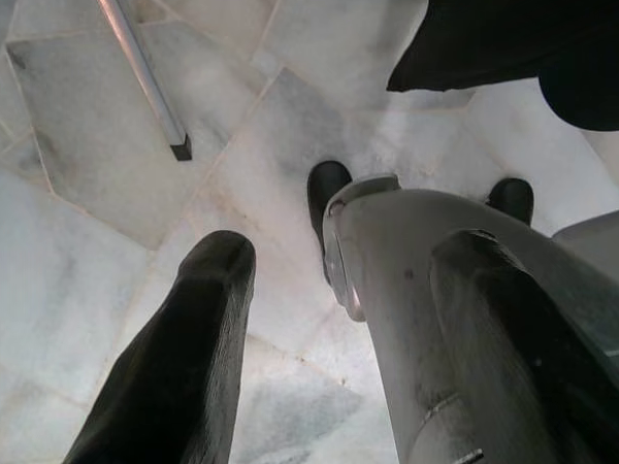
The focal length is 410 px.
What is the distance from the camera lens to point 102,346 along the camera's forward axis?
629mm

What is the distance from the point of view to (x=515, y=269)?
8.1 cm

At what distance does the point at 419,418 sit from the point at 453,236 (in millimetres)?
49

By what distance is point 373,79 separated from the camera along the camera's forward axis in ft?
1.89

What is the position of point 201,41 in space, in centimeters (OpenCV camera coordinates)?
(-14.6, -25.7, 56.1)

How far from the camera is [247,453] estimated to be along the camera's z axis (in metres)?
0.66

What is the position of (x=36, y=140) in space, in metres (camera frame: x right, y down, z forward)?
(-0.379, -0.127, 0.576)

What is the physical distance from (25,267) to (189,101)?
34.4 centimetres

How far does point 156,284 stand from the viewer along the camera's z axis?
2.013 feet

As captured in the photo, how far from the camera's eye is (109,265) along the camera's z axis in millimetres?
608

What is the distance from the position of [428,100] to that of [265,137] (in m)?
0.23

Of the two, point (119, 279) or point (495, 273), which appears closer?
point (495, 273)

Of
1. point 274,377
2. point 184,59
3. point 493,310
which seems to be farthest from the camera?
point 274,377

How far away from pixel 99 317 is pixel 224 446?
632mm

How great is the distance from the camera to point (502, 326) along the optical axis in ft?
0.23

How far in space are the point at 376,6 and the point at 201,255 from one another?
57.5cm

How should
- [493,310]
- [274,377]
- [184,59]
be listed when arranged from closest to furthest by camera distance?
[493,310]
[184,59]
[274,377]

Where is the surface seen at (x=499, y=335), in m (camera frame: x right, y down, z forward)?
(0.032, 0.018, 0.070)

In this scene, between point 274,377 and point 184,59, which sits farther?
point 274,377

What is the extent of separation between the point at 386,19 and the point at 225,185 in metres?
0.32

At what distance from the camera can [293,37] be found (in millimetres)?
564

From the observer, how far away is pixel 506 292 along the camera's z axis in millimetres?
74

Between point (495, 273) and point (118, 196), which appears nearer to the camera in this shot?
point (495, 273)
